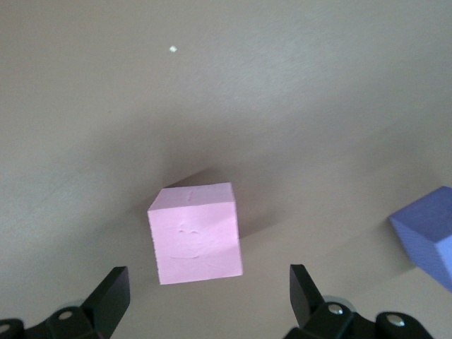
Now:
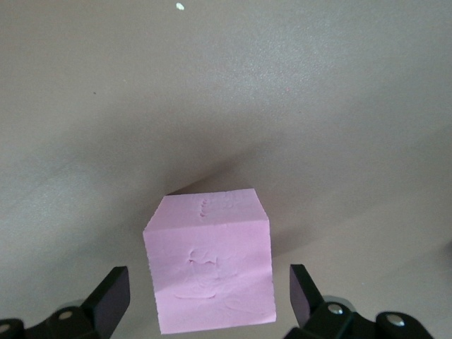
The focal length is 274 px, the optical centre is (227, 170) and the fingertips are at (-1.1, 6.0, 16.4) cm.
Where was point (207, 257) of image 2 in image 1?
[192, 228]
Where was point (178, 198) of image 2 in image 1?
[172, 189]
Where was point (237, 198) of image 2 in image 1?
[216, 188]
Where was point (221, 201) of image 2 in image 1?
[204, 191]
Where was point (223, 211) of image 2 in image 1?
[204, 197]
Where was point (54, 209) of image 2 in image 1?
[78, 199]
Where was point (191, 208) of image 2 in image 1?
[181, 196]
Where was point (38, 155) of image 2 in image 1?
[67, 158]
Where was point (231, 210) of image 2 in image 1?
[210, 196]
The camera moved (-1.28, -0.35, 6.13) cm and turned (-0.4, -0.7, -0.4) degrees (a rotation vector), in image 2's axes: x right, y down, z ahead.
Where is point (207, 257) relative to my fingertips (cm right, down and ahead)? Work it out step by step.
Match in image 1: (192, 228)
Lens distortion: small
Without the rotation = (192, 228) rotated by (0.4, 0.7, 0.4) degrees = (195, 226)
Shift in y = 226 − 257 = -31 px
Pixels from centre = 226 − 170 = 56 px
Depth = (focal length × move down − pixels from centre × move ahead) / shift = (274 × (-0.35) − 56 × 6.13) / (-31) = (-95.9 − 343.28) / (-31) = -439.18 / (-31) = 14.2 cm
Right of the camera = (x − centre x) × depth / focal length = (207 − 227) × 14.2 / 274 = -1.0 cm
Down from the camera = (y − centre y) × depth / focal length = (257 − 170) × 14.2 / 274 = 4.5 cm
From the fingertips = (right, down, depth) − fingertips = (-1.0, 4.5, 14.2) − (-1.1, 6.0, 16.4) = (0.1, -1.5, -2.2) cm
Is that point where the fingertips would close? maybe
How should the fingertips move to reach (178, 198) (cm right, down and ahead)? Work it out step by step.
Match in image 1: (172, 189)
Lens distortion: small
Without the rotation = (172, 189) rotated by (0.4, 0.7, 0.4) degrees = (175, 187)
Shift in y = 187 − 198 = -11 px
Pixels from centre = 187 − 170 = 17 px
Depth = (focal length × move down − pixels from centre × move ahead) / shift = (274 × (-0.35) − 17 × 6.13) / (-11) = (-95.9 − 104.21) / (-11) = -200.11 / (-11) = 18.2 cm
Right of the camera = (x − centre x) × depth / focal length = (178 − 227) × 18.2 / 274 = -3.3 cm
Down from the camera = (y − centre y) × depth / focal length = (198 − 170) × 18.2 / 274 = 1.9 cm
From the fingertips = (right, down, depth) − fingertips = (-3.3, 1.9, 18.2) − (-1.1, 6.0, 16.4) = (-2.2, -4.1, 1.8) cm
Is that point where the fingertips would close? no
